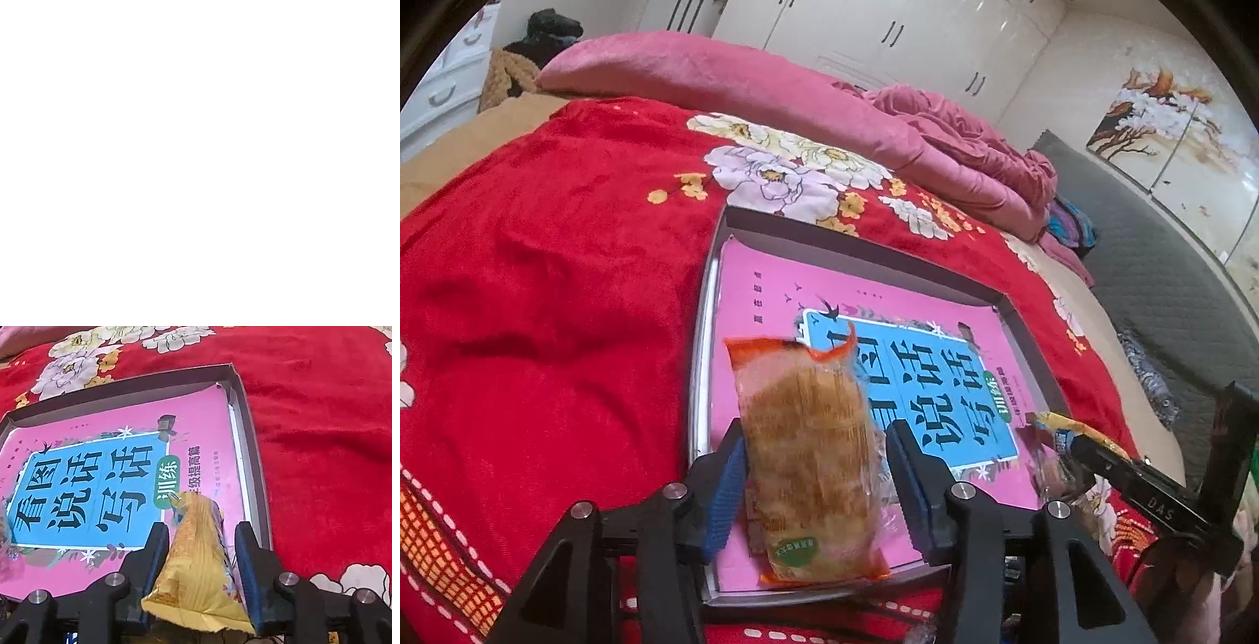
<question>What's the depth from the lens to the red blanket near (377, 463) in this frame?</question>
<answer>17.5 centimeters</answer>
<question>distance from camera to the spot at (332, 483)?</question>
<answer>17.3 centimeters</answer>
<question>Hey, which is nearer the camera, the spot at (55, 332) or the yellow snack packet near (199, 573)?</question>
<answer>the yellow snack packet near (199, 573)</answer>
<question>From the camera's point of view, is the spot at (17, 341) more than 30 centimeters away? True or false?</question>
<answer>true</answer>
